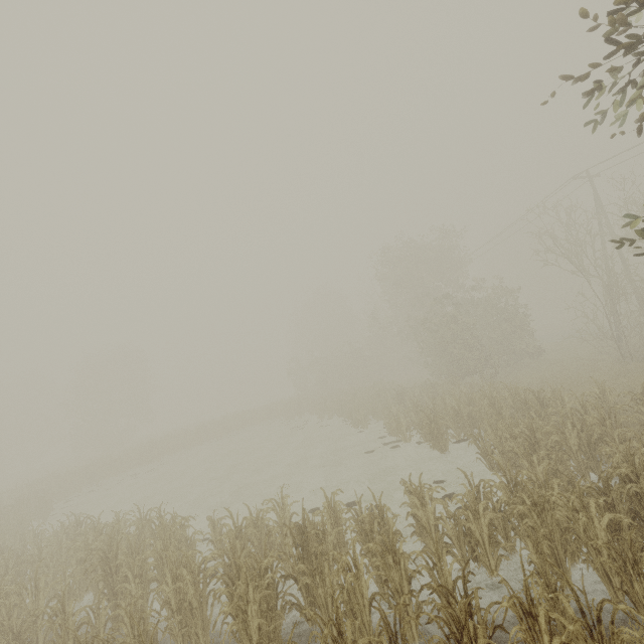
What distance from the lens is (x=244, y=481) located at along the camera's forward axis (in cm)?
1798

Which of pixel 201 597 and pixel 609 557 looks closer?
pixel 609 557

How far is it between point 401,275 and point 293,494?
20982 mm

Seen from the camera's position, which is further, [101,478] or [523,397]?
[101,478]

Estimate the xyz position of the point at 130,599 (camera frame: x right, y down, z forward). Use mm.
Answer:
(-4230, 6117, 7105)

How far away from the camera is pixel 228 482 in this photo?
60.6 feet

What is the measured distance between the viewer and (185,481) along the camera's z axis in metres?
21.0

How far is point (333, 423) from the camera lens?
26.0 metres

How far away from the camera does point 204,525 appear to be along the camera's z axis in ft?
43.7

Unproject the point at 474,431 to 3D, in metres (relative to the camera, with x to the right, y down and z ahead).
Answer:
(6.94, 4.97, 14.65)

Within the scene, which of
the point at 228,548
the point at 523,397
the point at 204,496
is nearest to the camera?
the point at 228,548

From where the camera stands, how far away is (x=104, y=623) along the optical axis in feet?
22.5

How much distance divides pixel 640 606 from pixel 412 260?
2699cm

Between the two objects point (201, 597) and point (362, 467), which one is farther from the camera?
point (362, 467)

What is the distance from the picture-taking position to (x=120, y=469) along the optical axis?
29.4m

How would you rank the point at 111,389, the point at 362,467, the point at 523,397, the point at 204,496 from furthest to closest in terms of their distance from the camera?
the point at 111,389, the point at 204,496, the point at 362,467, the point at 523,397

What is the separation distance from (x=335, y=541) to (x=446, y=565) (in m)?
3.25

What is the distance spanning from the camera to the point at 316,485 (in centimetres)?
1458
